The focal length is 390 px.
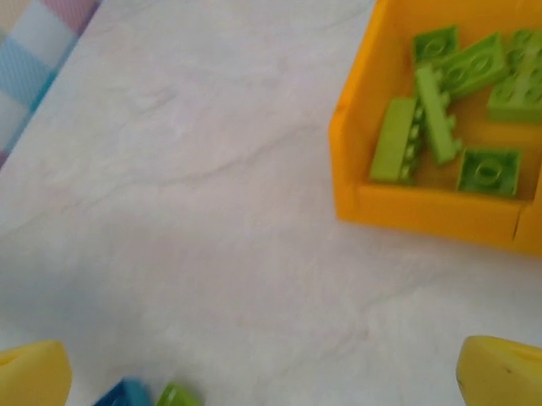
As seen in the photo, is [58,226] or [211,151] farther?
[58,226]

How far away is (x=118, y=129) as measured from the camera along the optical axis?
1.631 feet

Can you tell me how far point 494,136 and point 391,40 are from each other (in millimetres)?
97

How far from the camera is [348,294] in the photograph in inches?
10.76

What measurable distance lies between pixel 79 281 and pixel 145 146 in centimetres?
16.8

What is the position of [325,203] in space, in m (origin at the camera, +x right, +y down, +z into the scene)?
(0.043, 0.000, 0.313)

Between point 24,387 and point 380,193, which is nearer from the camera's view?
point 24,387

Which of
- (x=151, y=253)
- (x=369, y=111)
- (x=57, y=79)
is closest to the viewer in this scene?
(x=369, y=111)

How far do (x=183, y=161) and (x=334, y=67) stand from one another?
17.8 cm

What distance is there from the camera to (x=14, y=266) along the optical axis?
1.564ft

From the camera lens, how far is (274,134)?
0.369m

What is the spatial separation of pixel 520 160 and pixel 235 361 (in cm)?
23.3

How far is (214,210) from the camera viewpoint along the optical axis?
36.2 cm

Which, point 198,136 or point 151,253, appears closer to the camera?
point 151,253

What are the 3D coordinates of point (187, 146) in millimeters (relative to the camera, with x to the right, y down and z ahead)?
(-90, -61, 419)

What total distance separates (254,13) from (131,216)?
0.912ft

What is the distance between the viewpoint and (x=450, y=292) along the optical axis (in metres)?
0.246

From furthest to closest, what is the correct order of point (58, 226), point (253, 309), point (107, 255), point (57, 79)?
point (57, 79) → point (58, 226) → point (107, 255) → point (253, 309)

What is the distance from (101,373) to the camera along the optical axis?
34.1 cm

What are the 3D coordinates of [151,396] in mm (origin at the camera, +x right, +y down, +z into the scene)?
(-97, 157, 308)

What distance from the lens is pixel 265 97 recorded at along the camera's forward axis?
397 millimetres

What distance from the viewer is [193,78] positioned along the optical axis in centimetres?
46.7

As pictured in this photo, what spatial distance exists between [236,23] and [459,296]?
1.297ft
